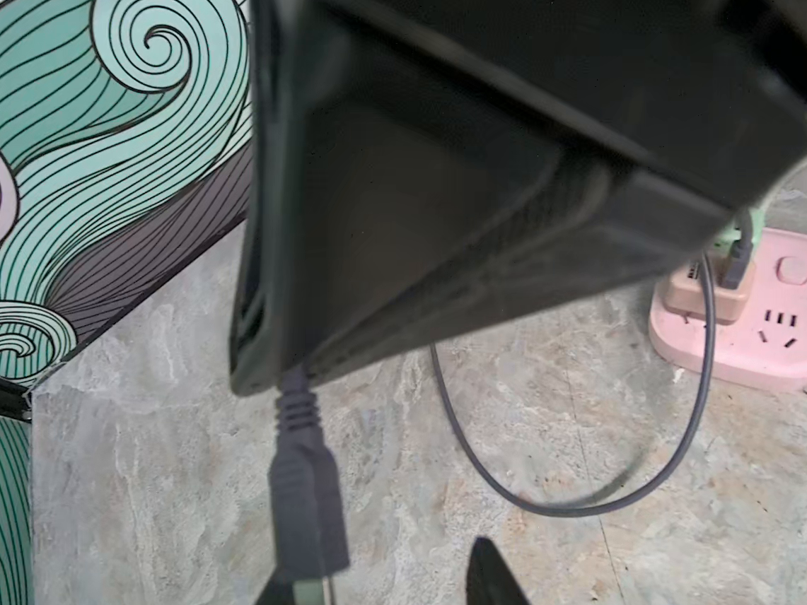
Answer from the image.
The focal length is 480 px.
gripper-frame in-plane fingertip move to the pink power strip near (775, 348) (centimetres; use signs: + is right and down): 23.7, 7.5
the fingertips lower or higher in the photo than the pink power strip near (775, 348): lower
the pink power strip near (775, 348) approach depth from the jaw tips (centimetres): 17.9
